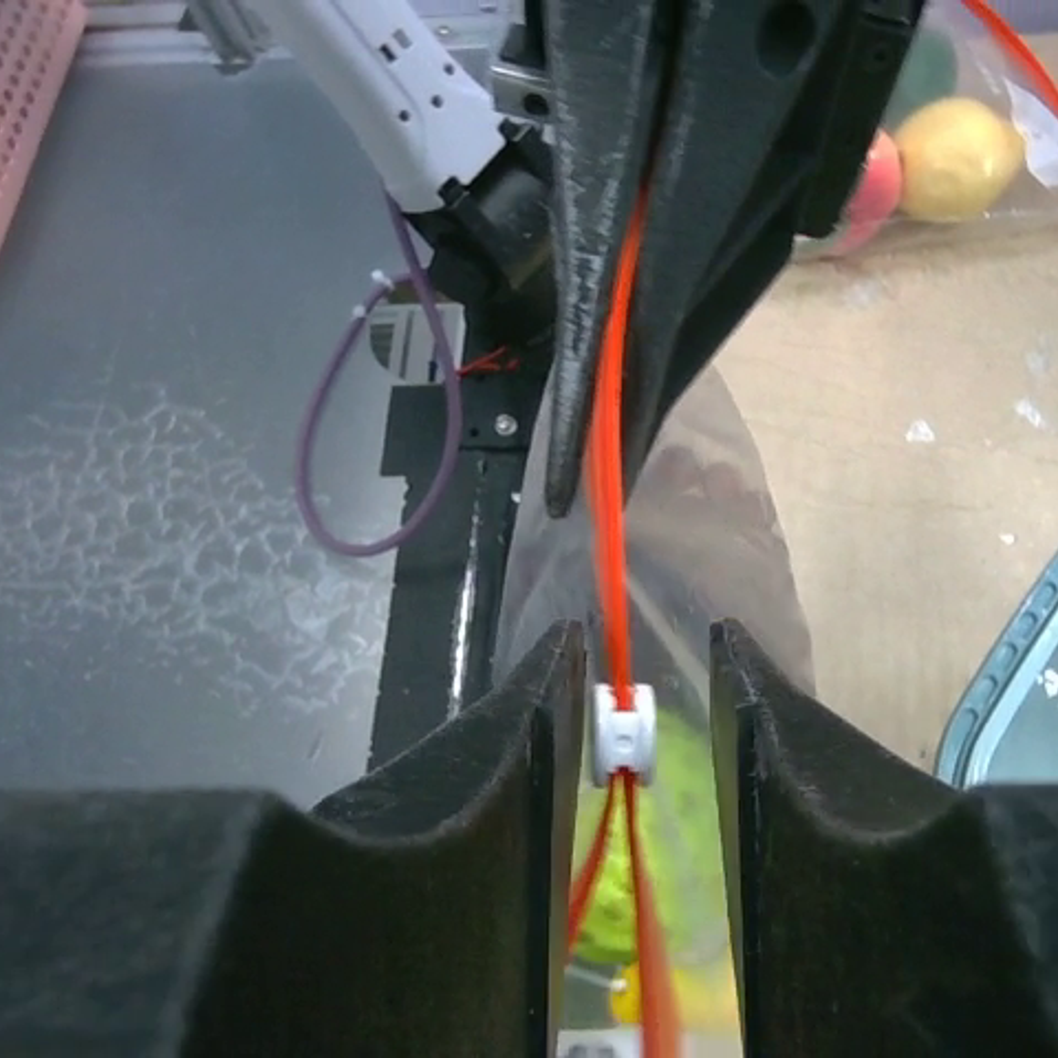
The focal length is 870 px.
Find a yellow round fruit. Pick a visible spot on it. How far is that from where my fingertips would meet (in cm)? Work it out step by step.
Where the fingertips would meet: at (647, 632), depth ≈ 15.0 cm
Yellow round fruit: at (959, 153), depth ≈ 53.6 cm
Ahead = object depth - fingertip depth = 53.6 - 15.0 = 38.6 cm
Right of the fingertips ≈ 19.2 cm
Down from the fingertips ≈ -25.7 cm
Total distance = √(ahead² + right² + down²) = √(38.6² + 19.2² + (-25.7)²) = 50.2 cm
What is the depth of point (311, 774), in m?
0.493
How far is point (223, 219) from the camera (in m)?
0.640
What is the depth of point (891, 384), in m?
0.557
